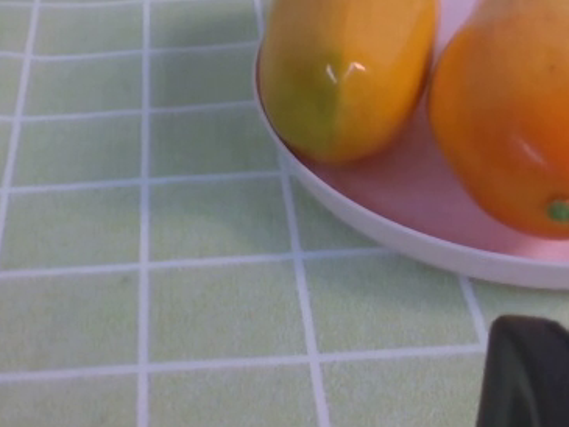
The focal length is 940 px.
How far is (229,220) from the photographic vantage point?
310 mm

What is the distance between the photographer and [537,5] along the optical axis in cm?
28.8

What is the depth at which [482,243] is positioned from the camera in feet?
0.981

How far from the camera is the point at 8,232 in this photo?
30.5cm

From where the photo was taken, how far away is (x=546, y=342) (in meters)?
0.106

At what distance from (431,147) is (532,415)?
0.794 ft

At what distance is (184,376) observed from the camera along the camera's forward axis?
265mm

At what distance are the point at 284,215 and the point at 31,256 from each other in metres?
0.083

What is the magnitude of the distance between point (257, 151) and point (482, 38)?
8.8 centimetres

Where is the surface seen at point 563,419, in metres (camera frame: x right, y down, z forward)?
(0.025, 0.019, 0.089)

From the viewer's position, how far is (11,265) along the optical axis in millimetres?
294

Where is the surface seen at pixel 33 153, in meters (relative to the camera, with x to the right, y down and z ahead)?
(-0.090, -0.022, 0.334)

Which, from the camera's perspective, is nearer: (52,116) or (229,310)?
(229,310)

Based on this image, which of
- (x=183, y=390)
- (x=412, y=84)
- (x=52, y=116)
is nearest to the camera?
(x=183, y=390)

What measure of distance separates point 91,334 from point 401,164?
0.392ft

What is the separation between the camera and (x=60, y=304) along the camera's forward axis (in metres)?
0.283

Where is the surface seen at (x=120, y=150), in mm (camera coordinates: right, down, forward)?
(-59, -23, 336)

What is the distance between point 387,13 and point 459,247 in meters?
0.075

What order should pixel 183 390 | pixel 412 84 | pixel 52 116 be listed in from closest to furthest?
pixel 183 390, pixel 412 84, pixel 52 116

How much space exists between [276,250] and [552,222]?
8.3 centimetres

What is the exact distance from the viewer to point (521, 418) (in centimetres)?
9.1

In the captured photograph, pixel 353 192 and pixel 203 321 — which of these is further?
pixel 353 192
